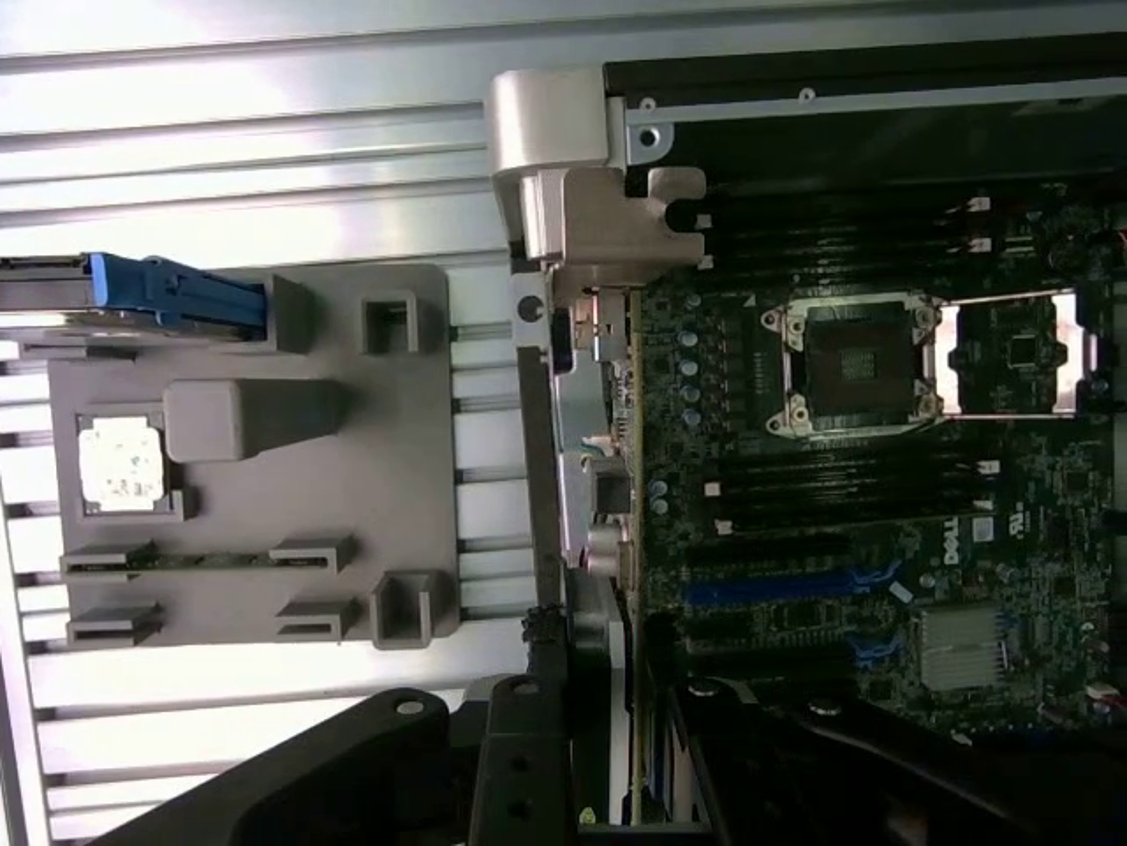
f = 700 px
Q: Is the width of the CPU socket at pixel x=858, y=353 shorter than 0.04 m?
(A) No
(B) Yes
A: (A) No
Q: The CPU socket at pixel x=858, y=353 needs to end up where the motherboard at pixel x=874, y=409 is; how far left/right, up/down and forward/back should it go by the camera's axes?
(A) right 0.010 m, down 0.030 m and forward 0.003 m
(B) right 0.010 m, up 0.030 m and forward 0.003 m
A: (A) right 0.010 m, down 0.030 m and forward 0.003 m
